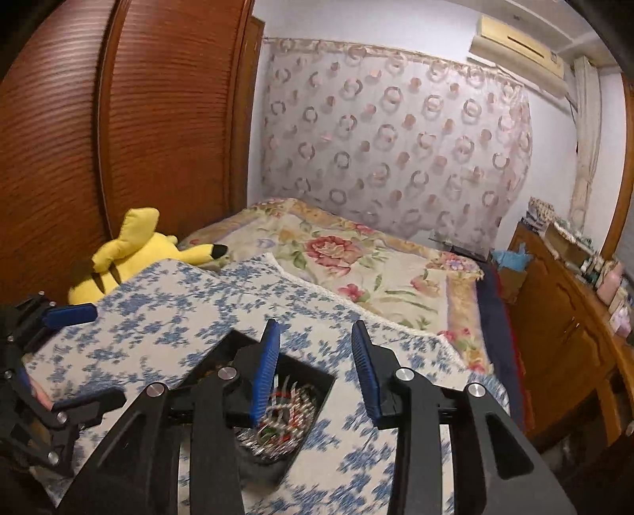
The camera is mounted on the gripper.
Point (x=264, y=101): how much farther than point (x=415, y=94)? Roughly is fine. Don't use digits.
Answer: forty centimetres
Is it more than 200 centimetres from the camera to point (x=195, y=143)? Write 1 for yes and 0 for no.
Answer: 0
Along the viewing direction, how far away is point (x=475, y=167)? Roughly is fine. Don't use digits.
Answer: one hundred forty-eight centimetres
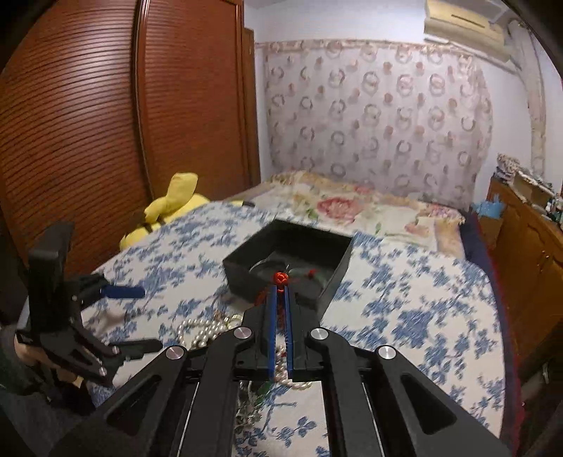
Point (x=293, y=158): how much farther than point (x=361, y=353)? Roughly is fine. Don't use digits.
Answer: two hundred seventeen centimetres
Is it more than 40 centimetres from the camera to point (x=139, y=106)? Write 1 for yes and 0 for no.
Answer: 1
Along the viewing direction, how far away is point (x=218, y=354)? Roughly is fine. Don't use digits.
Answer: seven centimetres
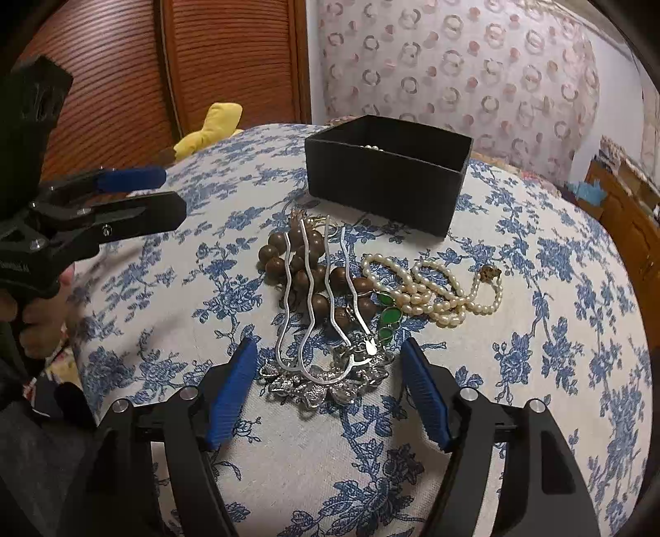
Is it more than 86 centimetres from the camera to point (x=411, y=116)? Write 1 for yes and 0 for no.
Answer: 1
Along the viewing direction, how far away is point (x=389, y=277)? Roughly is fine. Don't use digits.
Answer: sixteen centimetres
